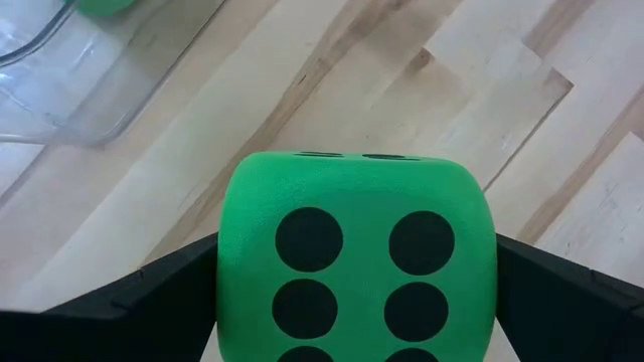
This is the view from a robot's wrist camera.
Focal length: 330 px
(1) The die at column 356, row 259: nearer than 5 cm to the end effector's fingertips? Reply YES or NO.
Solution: YES
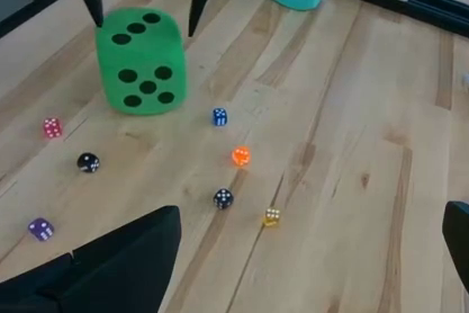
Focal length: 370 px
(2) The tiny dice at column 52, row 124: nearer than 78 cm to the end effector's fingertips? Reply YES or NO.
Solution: YES
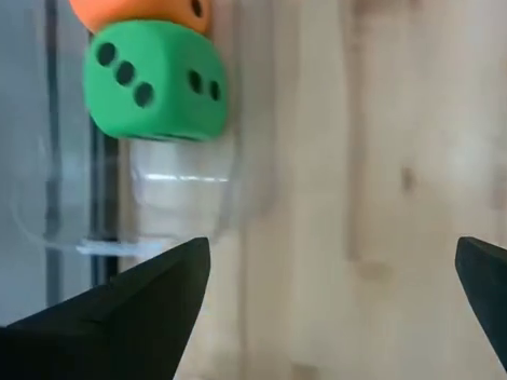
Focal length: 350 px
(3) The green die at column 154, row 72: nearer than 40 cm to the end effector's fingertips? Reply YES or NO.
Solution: YES
